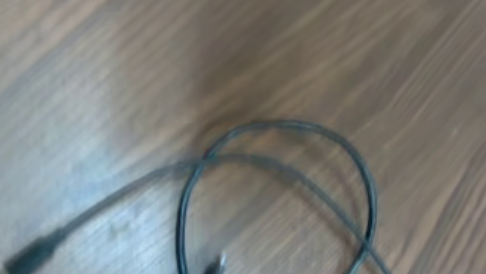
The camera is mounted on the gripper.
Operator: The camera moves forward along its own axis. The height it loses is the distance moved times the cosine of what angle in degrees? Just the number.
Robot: 25
